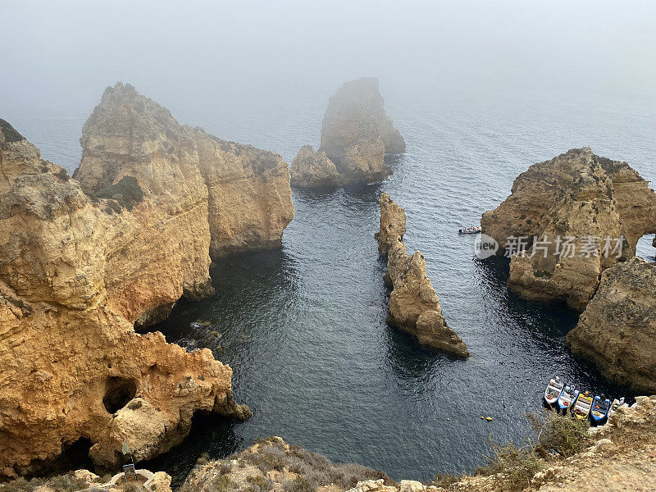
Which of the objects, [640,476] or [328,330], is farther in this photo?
[328,330]

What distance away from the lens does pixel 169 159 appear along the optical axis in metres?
53.0

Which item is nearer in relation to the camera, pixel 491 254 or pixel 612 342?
pixel 612 342

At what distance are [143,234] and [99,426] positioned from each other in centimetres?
1699

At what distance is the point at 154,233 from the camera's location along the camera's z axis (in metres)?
45.7

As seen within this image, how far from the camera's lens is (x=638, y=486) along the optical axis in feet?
57.2

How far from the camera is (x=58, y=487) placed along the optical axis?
25.5 metres

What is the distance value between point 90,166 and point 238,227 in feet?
60.0

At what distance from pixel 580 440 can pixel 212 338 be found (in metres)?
32.5

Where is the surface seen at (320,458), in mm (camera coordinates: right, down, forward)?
(-517, 14123, 32781)

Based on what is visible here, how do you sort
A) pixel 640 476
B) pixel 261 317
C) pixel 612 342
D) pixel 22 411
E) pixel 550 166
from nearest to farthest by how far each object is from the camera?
1. pixel 640 476
2. pixel 22 411
3. pixel 612 342
4. pixel 261 317
5. pixel 550 166

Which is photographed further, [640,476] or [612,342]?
[612,342]

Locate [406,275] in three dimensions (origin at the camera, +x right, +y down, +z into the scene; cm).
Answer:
(771, 295, 4862)

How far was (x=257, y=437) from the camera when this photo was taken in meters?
35.6

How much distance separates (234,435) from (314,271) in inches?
1074

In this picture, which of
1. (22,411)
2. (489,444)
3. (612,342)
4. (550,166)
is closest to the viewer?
(22,411)

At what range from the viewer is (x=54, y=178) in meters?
33.0

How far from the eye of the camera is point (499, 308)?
53.5 metres

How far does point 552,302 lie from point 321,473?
36.0 meters

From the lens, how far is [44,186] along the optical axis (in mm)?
31672

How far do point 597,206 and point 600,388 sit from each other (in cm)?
2091

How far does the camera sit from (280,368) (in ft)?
140

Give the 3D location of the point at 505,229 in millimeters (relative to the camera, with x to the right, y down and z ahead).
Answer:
(23701, -2244, 65938)
